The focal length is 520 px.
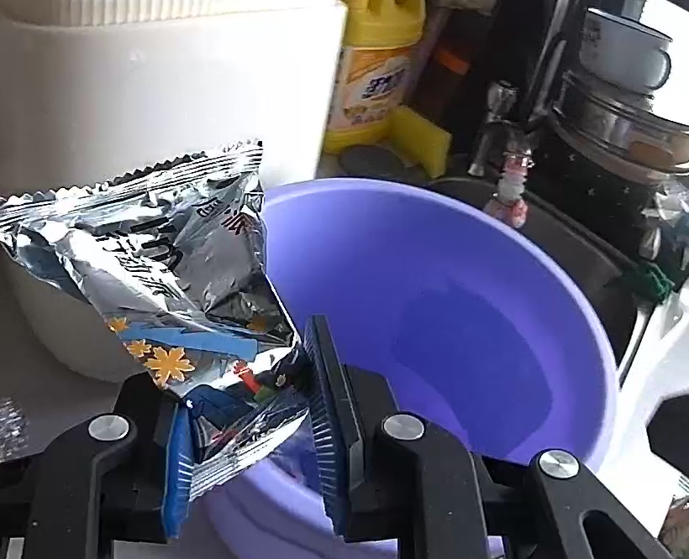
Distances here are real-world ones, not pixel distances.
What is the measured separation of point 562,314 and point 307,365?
0.591 ft

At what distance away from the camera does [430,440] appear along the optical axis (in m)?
0.083

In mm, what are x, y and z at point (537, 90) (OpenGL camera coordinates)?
(281, 252, -659)

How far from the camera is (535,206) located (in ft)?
2.137

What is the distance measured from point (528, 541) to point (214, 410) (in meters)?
0.065

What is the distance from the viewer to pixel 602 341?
0.221 m

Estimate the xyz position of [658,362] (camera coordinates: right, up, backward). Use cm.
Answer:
(34.5, -10.1, -48.5)

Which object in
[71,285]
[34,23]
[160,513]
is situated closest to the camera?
[160,513]

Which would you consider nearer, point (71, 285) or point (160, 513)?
point (160, 513)

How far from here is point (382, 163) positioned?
60.3cm

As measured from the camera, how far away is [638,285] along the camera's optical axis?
0.552 metres

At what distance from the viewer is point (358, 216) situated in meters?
0.276

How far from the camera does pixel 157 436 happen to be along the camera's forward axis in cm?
8.2

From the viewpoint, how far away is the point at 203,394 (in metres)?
0.096

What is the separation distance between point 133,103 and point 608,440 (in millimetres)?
239

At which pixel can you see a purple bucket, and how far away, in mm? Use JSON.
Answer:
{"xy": [547, 286], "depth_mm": 255}

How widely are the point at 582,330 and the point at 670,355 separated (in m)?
0.377

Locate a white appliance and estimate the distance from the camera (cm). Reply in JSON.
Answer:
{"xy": [160, 43], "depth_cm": 18.1}
